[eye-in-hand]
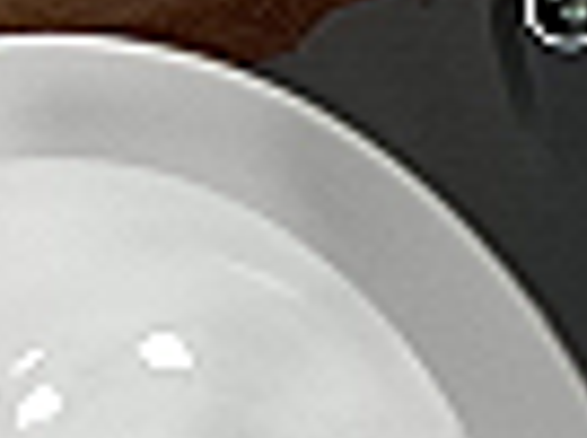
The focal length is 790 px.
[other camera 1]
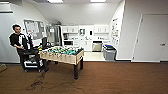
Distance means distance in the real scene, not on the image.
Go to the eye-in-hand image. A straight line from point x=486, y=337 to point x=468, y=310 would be 0.5 cm long.
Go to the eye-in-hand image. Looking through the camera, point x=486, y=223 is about 42.1 cm away.
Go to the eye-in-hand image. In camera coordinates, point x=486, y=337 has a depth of 13.2 cm.
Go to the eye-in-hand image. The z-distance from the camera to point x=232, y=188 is 14.8 cm.
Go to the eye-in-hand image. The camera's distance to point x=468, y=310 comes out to 13.3 cm.
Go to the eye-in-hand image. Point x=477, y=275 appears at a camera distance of 13.1 cm.
